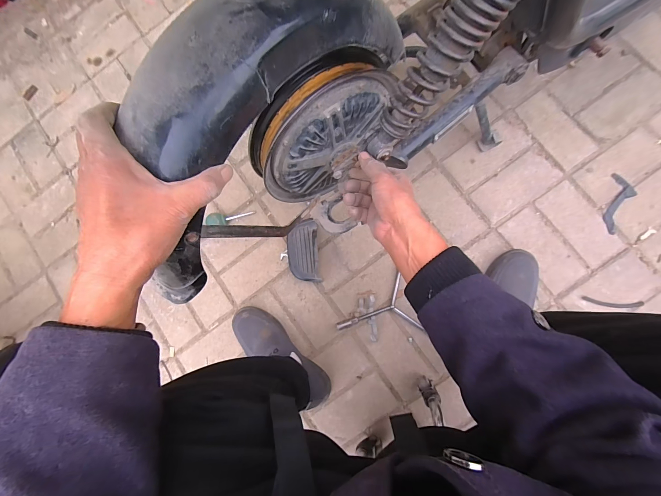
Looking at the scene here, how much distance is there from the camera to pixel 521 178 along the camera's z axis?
66.5cm

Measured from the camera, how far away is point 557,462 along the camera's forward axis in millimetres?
202

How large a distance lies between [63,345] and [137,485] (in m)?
0.105

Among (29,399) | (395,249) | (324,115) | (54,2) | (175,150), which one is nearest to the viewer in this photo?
(29,399)

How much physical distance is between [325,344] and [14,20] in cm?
139.5

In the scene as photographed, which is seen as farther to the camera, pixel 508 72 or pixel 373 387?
pixel 373 387

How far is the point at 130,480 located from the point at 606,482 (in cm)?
30.1

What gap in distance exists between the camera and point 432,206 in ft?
2.281

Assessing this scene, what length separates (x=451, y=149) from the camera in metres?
0.693

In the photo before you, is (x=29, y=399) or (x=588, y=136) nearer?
(x=29, y=399)

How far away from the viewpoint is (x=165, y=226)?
218 millimetres

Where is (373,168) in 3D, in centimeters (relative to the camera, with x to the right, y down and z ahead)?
(5.4, -10.1, 36.4)

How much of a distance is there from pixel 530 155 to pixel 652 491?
2.186 feet

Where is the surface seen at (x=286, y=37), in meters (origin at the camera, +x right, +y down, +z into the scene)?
(-0.034, -0.166, 0.228)

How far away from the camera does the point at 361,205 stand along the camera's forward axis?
40.7 cm

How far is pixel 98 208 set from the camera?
20.5cm

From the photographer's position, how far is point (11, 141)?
0.881 meters

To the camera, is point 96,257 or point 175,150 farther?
point 175,150

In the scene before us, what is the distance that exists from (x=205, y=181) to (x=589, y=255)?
78.5 centimetres

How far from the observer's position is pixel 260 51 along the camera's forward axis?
22.0 centimetres

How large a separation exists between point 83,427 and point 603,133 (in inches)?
38.29

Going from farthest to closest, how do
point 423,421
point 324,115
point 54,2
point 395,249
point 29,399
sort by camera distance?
point 54,2, point 423,421, point 324,115, point 395,249, point 29,399

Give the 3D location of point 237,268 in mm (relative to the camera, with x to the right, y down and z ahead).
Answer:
(-238, 51, 737)
